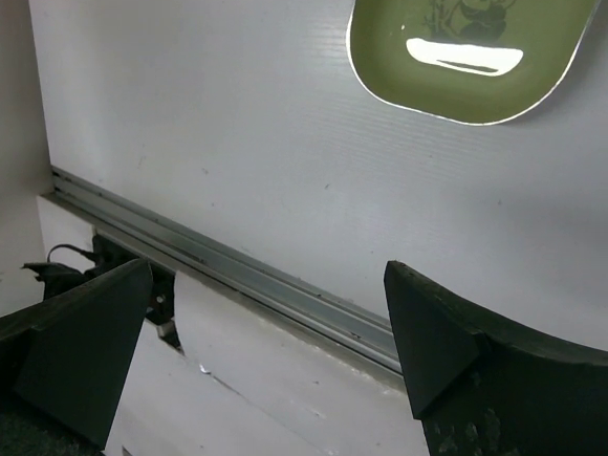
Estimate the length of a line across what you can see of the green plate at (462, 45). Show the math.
Real span: about 13.9 cm
Edge pixels: (348, 46), (577, 46)
Span in pixels = 577 - 348 = 229 px
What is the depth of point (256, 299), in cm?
49.3
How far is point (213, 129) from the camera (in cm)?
45.2
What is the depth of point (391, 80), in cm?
30.5
